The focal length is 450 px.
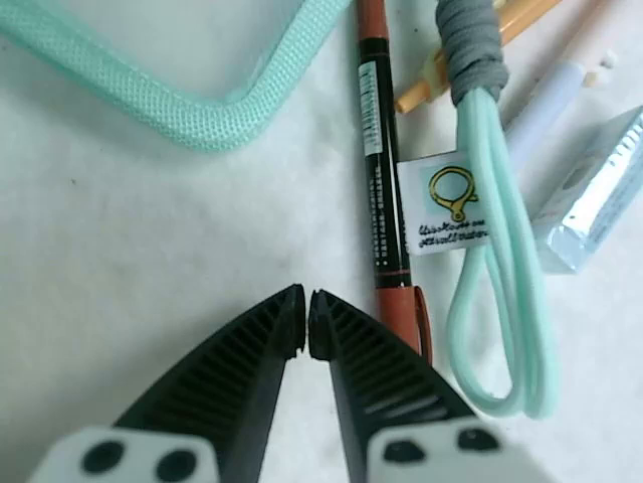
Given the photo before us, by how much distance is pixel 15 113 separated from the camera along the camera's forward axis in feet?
0.51

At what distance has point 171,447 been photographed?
0.245 feet

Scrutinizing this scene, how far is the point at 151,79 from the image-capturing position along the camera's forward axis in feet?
0.49

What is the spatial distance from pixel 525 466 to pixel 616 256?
5.32 inches

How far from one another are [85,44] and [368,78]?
92 millimetres

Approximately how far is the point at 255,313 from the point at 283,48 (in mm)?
89

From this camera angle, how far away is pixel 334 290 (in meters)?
0.16

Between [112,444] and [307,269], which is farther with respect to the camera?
[307,269]

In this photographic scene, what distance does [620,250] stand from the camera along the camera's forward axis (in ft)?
0.58

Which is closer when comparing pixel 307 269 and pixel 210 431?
pixel 210 431

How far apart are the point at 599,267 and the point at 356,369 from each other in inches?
4.87

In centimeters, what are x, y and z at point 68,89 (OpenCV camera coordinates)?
(-9.2, -5.3, 15.8)

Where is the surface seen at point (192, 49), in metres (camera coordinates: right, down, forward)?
(-0.050, -0.068, 0.162)

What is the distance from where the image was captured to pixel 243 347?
10.9 centimetres

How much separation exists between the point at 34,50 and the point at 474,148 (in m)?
0.14

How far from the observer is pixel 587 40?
160mm

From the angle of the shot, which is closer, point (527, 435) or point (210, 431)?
point (210, 431)

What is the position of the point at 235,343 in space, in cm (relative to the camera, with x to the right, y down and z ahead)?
(-2.4, 2.5, 11.1)

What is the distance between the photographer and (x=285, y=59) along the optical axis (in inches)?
6.02

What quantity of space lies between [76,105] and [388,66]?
0.359 ft

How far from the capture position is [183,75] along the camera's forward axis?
6.39 inches
